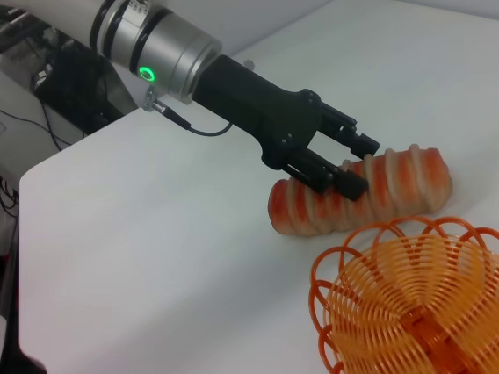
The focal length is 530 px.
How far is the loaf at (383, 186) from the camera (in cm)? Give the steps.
Actual size ≈ 14.6 cm
Opposite edges: (268, 212), (448, 172)
Size in the image = √((448 − 268)² + (212 − 172)²) = 184 px
Distance from the camera = focal length × actual size ÷ size in the image = 530 × 14.6 ÷ 184 = 42.1 cm
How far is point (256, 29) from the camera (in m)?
0.866
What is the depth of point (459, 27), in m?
0.640
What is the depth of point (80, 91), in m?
1.780
